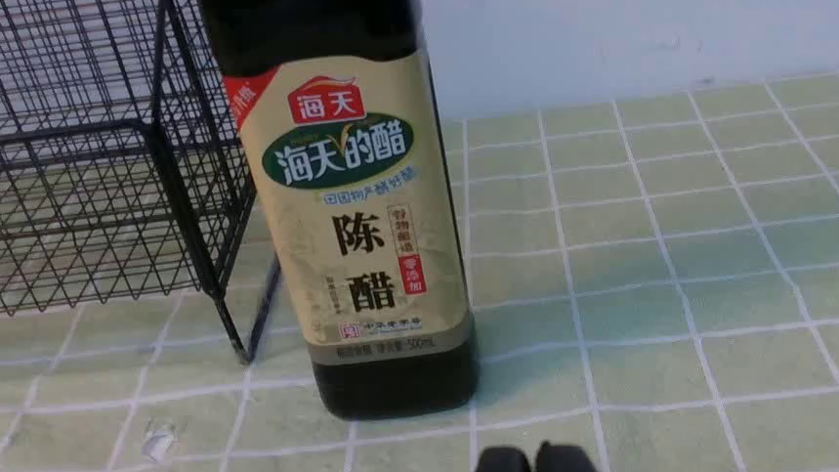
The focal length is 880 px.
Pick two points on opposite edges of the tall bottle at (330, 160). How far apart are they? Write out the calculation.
Actual size: about 6.1 cm
Opposite edges: (252, 174), (441, 142)
Size in pixels = sqrt((441 - 252)^2 + (174 - 142)^2) = 192 px
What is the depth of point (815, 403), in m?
0.34
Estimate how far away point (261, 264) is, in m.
0.46
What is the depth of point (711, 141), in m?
0.52
